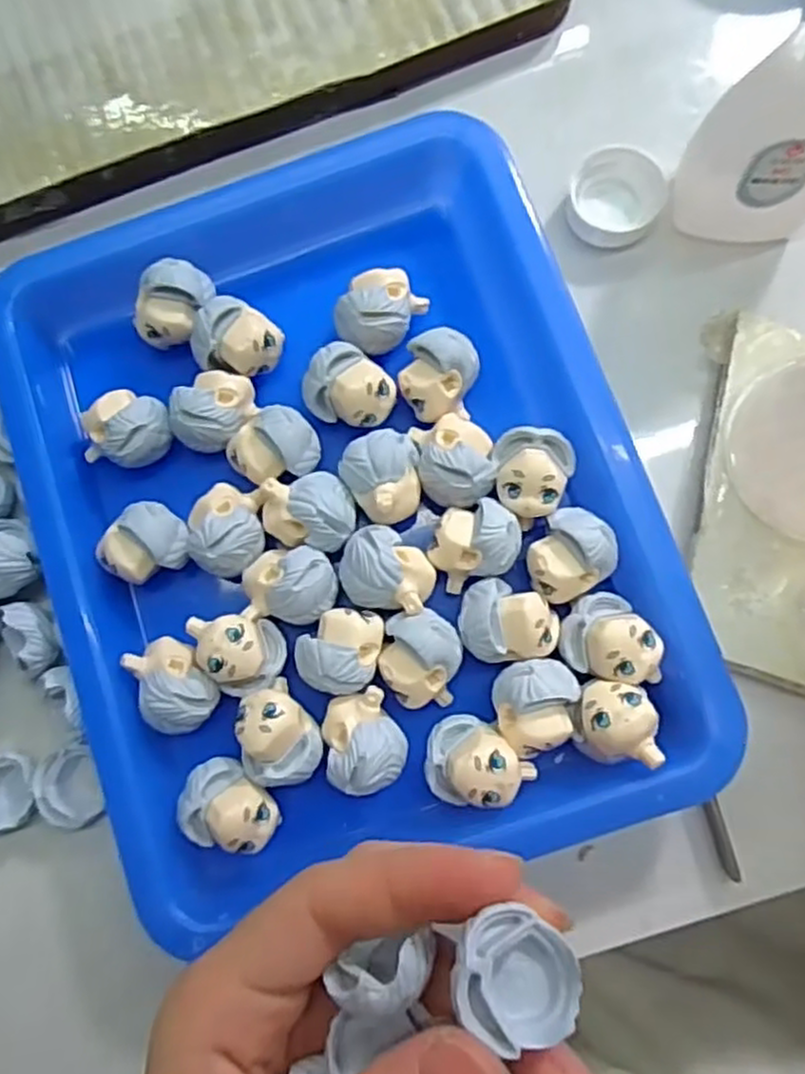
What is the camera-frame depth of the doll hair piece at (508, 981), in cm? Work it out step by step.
Edge pixels: (516, 903), (516, 1061)
Actual size across the line of sight ≈ 2.9 cm
Size in pixels = 1061 − 903 = 158 px
Focal length ≈ 740 px
Distance = focal length × actual size / size in pixels = 740 × 2.9 / 158 = 13.6 cm
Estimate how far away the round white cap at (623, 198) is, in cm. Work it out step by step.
Edge pixels: (616, 145), (616, 250)
Actual size across the line of sight ≈ 3.5 cm
Size in pixels = 250 − 145 = 105 px
Distance = focal length × actual size / size in pixels = 740 × 3.5 / 105 = 24.7 cm
